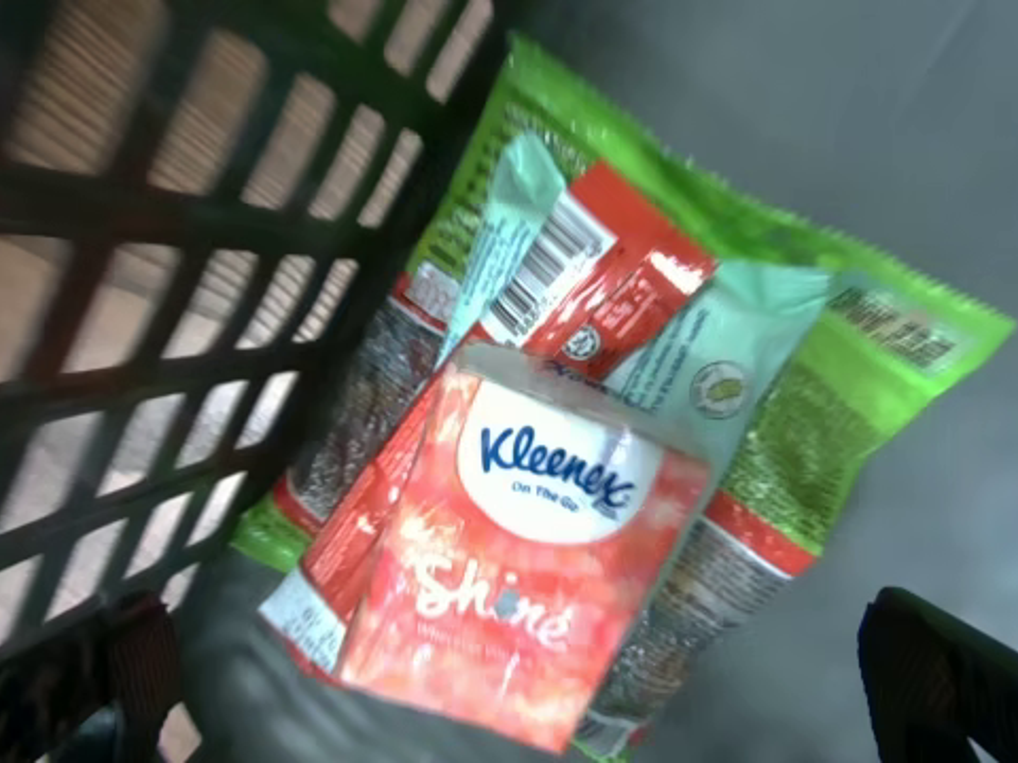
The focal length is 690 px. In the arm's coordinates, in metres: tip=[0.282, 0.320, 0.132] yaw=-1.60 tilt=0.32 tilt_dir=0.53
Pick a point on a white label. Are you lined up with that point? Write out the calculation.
White label: pixel (554, 469)
Spot straight below the gripper: (548, 530)
Offset right in the picture ≈ 0.001 m
Offset up in the picture ≈ 0.012 m
Picture right, in the arm's axes = (cos(yaw), sin(yaw)) = (cos(-1.60), sin(-1.60)) = (-0.029, -1.000)
Picture up, in the arm's axes = (-sin(yaw), cos(yaw)) = (1.000, -0.029)
Move = offset right × picture right + offset up × picture up = 0.001 × (-0.029, -1.000) + 0.012 × (1.000, -0.029) = (0.012, -0.001) m
Goal = tip + move = (0.282, 0.320) + (0.012, -0.001) = (0.294, 0.319) m
Length of the move = √(0.012² + (-0.001)²) = 0.012 m
Lined up (within 0.02 m)? 0.012 < 0.02, so yes
